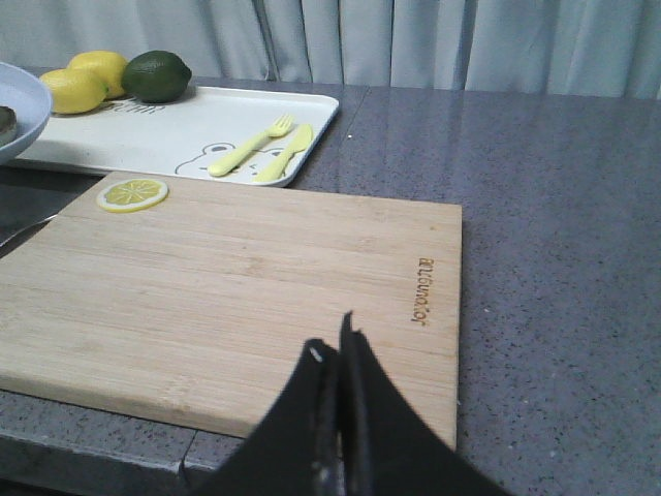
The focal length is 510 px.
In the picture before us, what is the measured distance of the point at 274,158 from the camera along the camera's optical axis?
540mm

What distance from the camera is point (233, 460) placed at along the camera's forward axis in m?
0.07

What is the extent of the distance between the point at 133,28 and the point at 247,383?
718 mm

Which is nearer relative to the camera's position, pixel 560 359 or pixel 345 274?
pixel 560 359

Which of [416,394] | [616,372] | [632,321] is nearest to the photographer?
[416,394]

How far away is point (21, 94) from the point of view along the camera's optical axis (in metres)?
0.49

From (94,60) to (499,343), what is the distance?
0.62 meters

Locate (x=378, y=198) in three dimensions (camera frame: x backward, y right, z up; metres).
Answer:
(-0.439, 0.044, 0.032)

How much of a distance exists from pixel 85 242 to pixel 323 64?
1.612 ft

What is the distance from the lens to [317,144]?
584mm

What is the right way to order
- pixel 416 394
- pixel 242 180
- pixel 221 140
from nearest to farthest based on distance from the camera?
pixel 416 394
pixel 242 180
pixel 221 140

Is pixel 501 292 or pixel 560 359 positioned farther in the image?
pixel 501 292

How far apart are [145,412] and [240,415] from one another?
55 mm

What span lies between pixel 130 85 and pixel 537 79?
0.55 meters

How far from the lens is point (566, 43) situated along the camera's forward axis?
0.68 meters

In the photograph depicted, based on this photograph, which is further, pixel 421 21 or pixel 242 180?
pixel 421 21

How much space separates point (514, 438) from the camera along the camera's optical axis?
262 millimetres

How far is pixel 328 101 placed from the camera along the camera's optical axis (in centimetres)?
66.9

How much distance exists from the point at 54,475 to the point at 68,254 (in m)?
0.16

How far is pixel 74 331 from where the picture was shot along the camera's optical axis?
312 mm

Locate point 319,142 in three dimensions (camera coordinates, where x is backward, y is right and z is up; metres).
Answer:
(-0.589, -0.009, 0.109)

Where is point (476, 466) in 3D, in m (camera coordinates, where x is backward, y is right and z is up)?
(-0.250, 0.073, -0.112)

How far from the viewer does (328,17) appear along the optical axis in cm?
72.4
